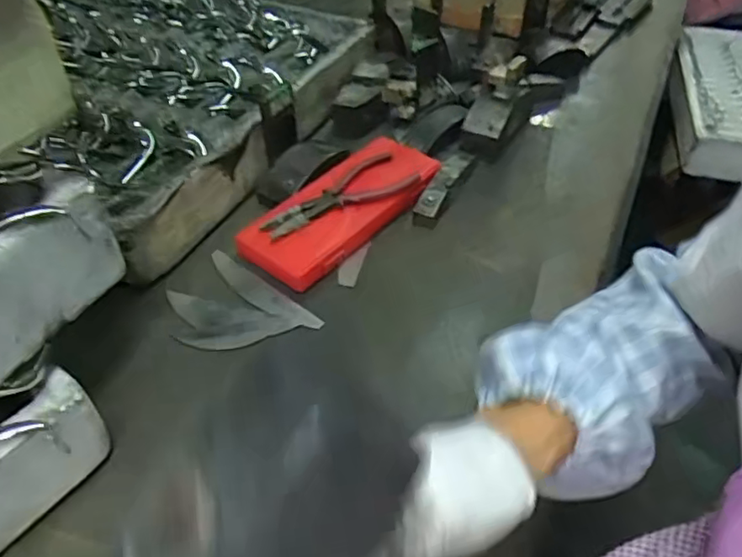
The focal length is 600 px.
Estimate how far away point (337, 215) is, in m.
0.67
